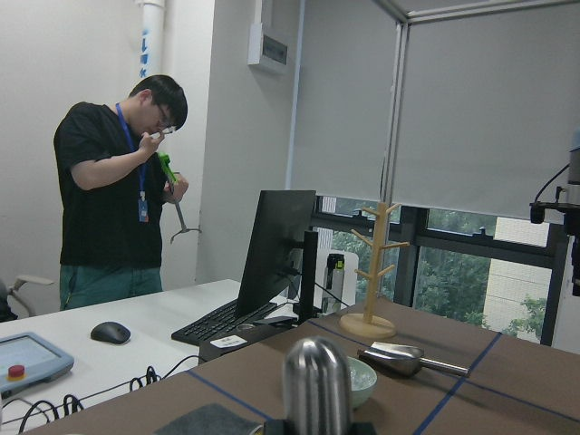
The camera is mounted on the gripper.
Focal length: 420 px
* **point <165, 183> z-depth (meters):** 1.72
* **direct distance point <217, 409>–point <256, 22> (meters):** 2.51
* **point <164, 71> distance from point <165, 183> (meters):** 1.21
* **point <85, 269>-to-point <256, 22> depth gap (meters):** 1.16
